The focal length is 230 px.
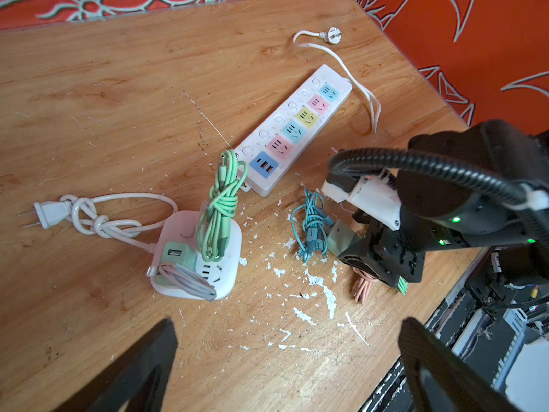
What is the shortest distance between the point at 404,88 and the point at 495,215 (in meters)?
0.522

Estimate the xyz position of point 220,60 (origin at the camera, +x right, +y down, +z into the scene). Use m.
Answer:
(-0.105, -0.266, 0.451)

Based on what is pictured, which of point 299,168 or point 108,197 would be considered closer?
point 108,197

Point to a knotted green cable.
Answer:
(219, 214)

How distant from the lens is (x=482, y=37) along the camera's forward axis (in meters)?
0.512

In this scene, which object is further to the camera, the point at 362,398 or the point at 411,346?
the point at 362,398

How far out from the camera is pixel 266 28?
0.513 m

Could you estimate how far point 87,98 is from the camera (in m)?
0.368

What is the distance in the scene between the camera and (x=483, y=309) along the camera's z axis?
0.379 m

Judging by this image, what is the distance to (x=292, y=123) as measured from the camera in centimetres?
39.5

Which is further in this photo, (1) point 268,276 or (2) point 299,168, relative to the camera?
(2) point 299,168

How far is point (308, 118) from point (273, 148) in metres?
0.094

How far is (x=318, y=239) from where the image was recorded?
331 millimetres

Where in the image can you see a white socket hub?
(232, 250)

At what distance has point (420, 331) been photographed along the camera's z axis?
8.1 cm

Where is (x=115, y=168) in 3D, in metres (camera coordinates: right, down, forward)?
(-0.224, -0.050, 0.340)

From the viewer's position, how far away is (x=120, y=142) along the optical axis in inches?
13.94

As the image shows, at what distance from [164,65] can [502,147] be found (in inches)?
19.15

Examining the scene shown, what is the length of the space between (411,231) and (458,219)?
0.337 feet
